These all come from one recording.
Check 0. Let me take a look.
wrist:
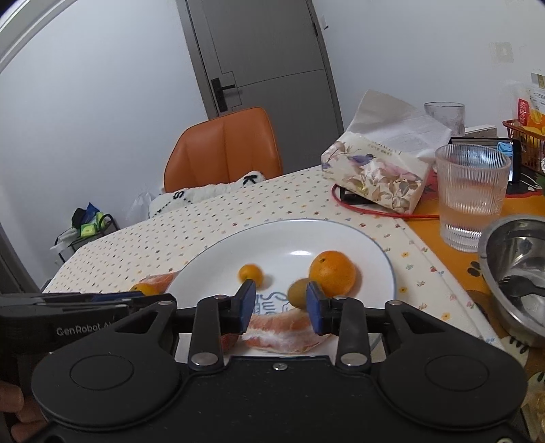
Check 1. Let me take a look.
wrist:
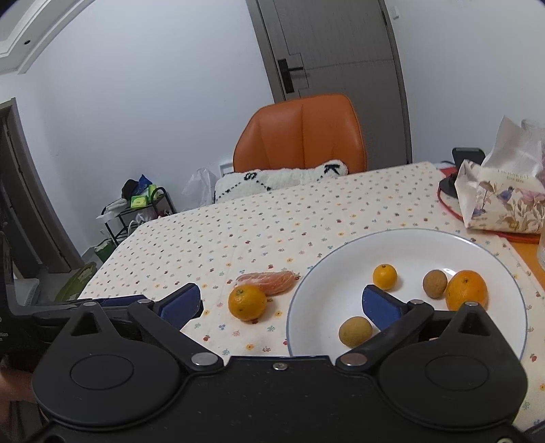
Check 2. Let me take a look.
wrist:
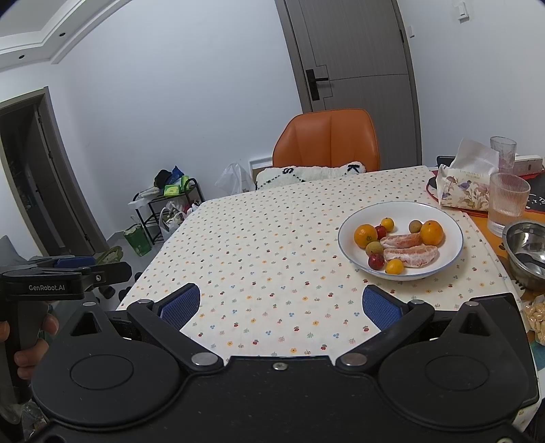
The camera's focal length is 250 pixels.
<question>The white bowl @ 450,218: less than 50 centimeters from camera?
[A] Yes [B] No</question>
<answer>A</answer>
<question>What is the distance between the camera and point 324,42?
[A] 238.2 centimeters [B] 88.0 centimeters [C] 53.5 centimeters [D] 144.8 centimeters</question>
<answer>D</answer>
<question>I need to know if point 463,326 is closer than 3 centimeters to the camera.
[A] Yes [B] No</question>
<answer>B</answer>
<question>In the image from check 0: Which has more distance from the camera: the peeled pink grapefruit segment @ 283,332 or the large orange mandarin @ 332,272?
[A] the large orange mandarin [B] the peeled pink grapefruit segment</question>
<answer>A</answer>
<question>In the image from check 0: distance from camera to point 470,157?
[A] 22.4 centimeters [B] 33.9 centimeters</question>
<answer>A</answer>
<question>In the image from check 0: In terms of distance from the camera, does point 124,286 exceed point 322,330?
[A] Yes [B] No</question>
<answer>A</answer>
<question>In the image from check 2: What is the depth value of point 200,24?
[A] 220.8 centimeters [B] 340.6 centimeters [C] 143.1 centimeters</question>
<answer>C</answer>
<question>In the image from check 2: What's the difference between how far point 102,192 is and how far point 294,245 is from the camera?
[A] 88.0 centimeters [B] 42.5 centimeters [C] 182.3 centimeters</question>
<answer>C</answer>
